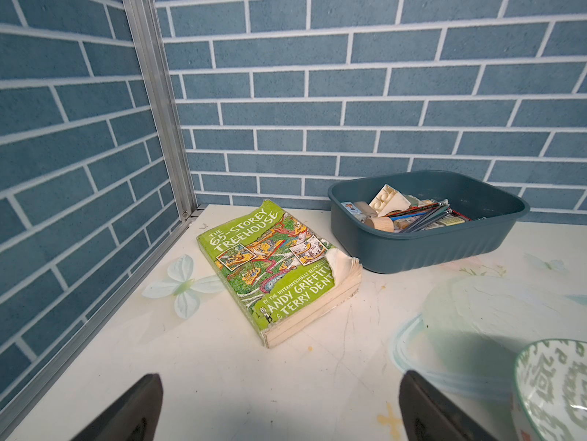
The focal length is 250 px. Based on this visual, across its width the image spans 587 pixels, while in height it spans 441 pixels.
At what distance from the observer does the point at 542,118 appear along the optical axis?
399 millimetres

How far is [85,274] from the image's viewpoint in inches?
12.28

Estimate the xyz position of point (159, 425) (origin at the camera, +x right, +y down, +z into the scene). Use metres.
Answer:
(-0.104, 0.148, 0.176)

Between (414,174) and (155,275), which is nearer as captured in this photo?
(155,275)

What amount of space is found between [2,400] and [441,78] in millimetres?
653

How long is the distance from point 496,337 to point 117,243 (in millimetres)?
492

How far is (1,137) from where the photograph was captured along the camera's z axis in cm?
22.5

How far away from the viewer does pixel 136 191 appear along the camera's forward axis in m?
0.40

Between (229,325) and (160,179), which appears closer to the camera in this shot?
(229,325)

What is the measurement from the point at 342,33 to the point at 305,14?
6.0 cm

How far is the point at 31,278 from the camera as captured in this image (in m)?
0.25

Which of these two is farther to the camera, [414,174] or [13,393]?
[414,174]

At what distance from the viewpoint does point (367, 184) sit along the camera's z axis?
0.42 meters

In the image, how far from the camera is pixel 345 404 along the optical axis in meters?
0.19

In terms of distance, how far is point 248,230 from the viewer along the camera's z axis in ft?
1.18

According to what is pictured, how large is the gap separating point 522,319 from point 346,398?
213 millimetres

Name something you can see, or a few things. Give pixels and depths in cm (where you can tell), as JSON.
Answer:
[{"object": "green paperback book", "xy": [270, 264], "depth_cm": 29.4}, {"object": "grey-green bowl", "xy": [579, 393]}, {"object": "blue tray", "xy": [422, 248], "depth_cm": 30.4}]

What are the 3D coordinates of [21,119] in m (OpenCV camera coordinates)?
(-0.278, -0.096, 0.242)
